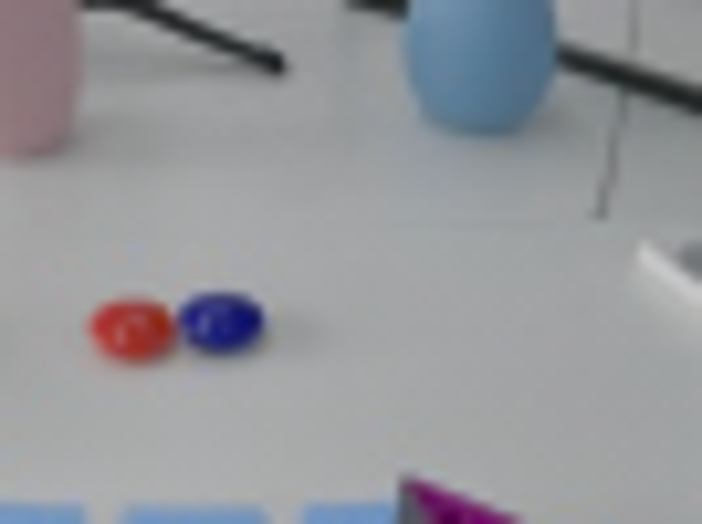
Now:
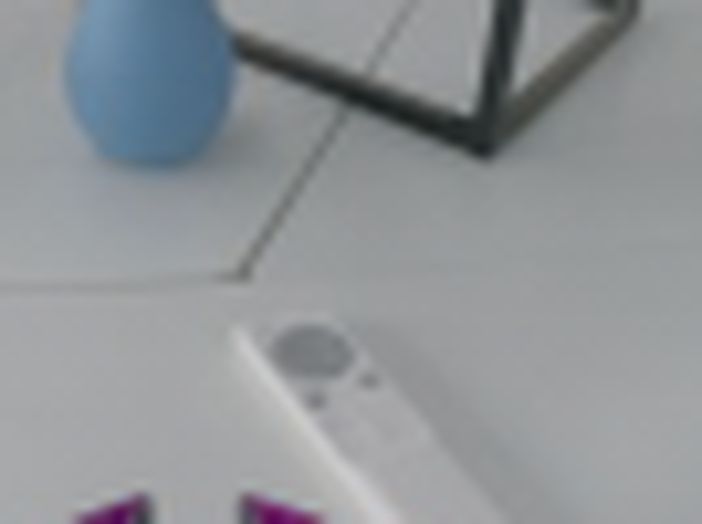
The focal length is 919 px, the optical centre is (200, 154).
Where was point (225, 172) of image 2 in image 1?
[546, 139]
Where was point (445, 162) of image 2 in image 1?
out of view
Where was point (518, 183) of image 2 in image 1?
out of view
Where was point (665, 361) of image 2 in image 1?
out of view
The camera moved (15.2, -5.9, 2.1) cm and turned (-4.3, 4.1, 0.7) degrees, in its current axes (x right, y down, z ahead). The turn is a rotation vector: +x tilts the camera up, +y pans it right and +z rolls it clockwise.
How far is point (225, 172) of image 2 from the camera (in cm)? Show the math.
Match in image 1: (546, 139)
Lens distortion: too large to triangulate
Depth ≈ 50.0 cm
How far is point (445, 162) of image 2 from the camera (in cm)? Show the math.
Match in image 1: out of view, so can't triangulate
Depth ≈ 51.2 cm
